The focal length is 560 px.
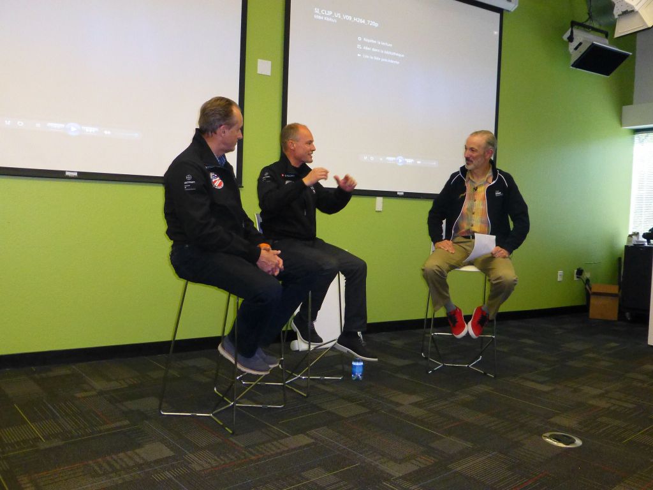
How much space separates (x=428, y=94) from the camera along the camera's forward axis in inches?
170

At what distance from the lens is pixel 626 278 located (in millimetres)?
5176

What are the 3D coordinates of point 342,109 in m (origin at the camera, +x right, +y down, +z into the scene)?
(0.11, -0.95, 3.90)

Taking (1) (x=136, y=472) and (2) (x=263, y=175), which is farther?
(2) (x=263, y=175)

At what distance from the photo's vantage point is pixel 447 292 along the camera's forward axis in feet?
10.4

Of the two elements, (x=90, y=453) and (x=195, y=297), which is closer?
(x=90, y=453)

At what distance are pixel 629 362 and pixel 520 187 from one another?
194cm

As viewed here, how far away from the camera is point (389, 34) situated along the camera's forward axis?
408 cm

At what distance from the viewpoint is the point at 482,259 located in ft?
10.6

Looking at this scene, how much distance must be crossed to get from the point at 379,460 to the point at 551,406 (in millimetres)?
1084

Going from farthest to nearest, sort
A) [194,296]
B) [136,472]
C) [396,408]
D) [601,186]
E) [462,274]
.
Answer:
[601,186] > [462,274] > [194,296] > [396,408] > [136,472]

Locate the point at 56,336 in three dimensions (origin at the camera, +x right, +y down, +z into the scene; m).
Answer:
(-1.48, 0.50, 3.04)

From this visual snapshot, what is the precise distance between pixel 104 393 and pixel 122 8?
2059 mm

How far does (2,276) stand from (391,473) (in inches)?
88.7

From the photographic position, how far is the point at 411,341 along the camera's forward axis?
394 centimetres

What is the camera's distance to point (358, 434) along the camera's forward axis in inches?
85.2

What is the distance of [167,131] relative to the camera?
327 centimetres

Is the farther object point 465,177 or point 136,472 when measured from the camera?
point 465,177

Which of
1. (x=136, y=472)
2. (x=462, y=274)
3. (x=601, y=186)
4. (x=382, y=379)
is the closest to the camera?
(x=136, y=472)

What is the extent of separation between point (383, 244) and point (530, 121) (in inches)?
76.8

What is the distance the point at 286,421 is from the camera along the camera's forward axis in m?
2.28

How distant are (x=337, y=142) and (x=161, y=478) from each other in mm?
2663

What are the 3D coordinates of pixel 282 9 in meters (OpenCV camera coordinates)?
(-0.28, -1.53, 3.62)
